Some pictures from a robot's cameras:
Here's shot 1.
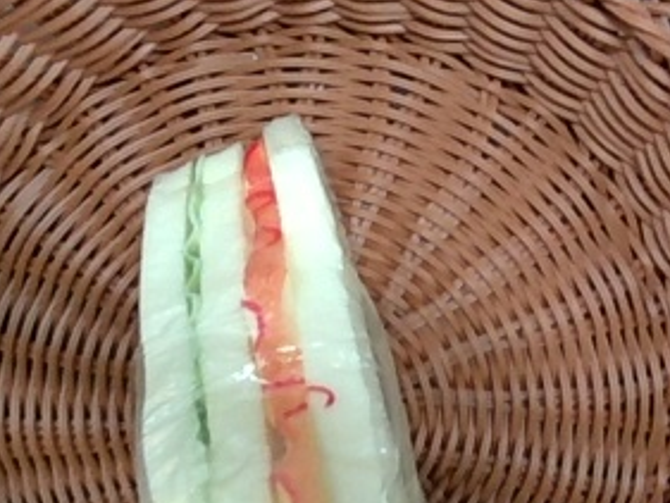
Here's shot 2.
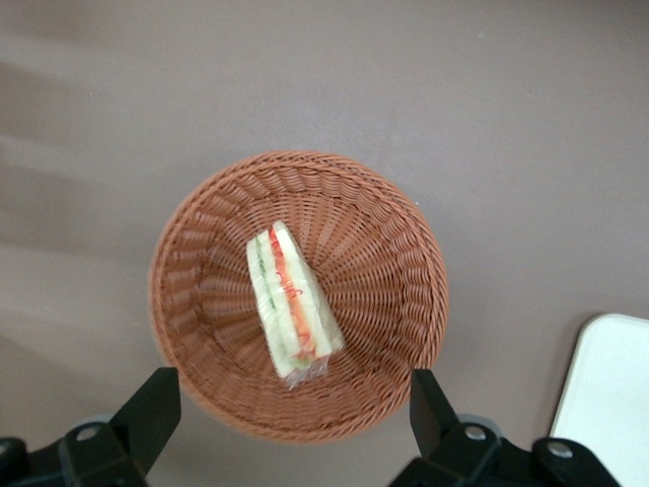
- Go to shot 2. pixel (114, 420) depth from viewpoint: 11.3 centimetres
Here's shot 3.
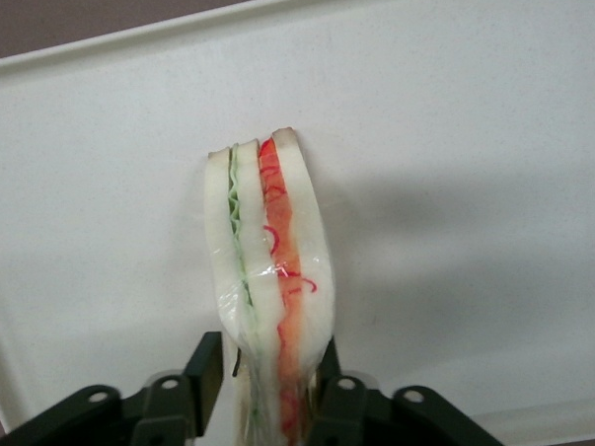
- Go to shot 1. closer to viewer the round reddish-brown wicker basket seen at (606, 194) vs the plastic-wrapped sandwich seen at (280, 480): the plastic-wrapped sandwich
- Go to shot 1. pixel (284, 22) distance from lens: 26.7 centimetres
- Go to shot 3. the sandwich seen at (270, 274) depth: 14.0 centimetres
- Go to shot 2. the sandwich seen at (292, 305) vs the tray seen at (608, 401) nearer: the sandwich
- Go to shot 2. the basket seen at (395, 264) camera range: 42.0 centimetres
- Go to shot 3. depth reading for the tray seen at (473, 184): 20.2 centimetres
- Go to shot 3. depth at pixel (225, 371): 22.9 centimetres
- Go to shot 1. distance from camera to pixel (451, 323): 26.7 centimetres
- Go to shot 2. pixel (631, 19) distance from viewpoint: 39.7 centimetres
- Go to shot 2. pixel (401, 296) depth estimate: 42.3 centimetres
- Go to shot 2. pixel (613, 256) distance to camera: 42.6 centimetres
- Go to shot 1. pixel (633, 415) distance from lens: 26.5 centimetres
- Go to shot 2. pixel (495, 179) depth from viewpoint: 41.9 centimetres
